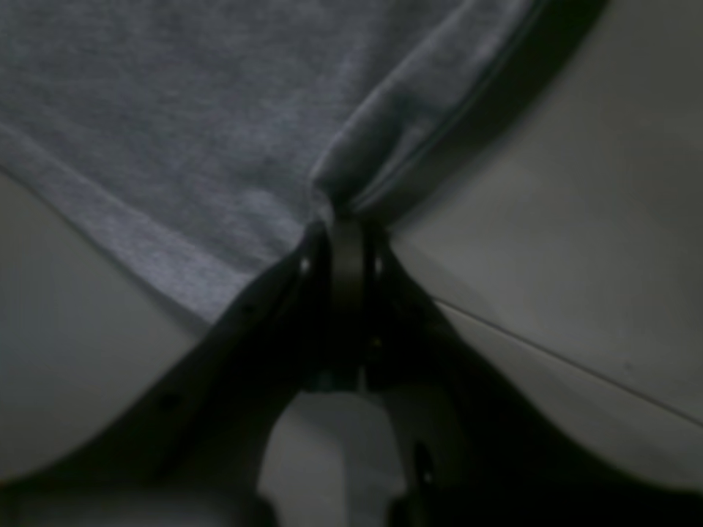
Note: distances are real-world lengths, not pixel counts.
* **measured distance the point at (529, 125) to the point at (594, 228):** 24 mm
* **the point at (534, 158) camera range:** 82 mm
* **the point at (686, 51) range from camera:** 67 mm
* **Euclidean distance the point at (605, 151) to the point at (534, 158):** 12 mm
